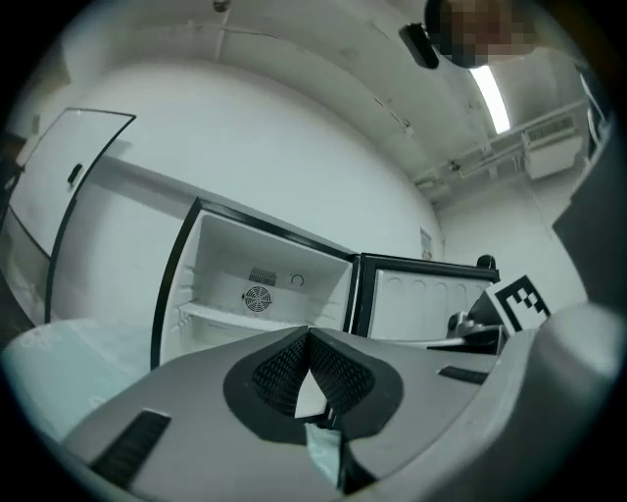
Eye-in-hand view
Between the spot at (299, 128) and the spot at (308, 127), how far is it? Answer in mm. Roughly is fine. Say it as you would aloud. One hundred six millimetres.
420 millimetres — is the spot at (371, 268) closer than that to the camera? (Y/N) Y.
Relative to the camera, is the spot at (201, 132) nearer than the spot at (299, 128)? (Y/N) Y.
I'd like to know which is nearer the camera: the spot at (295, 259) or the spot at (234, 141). The spot at (295, 259).
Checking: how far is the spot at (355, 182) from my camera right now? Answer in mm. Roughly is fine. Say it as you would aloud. One thousand two hundred fifteen millimetres.
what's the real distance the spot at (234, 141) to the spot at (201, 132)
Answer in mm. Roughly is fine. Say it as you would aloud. Two hundred thirty-two millimetres.
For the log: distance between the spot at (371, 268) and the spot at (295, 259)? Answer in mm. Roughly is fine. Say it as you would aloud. One hundred ninety-four millimetres.
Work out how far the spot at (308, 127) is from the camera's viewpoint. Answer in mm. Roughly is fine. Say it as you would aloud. One thousand seventy-six millimetres.
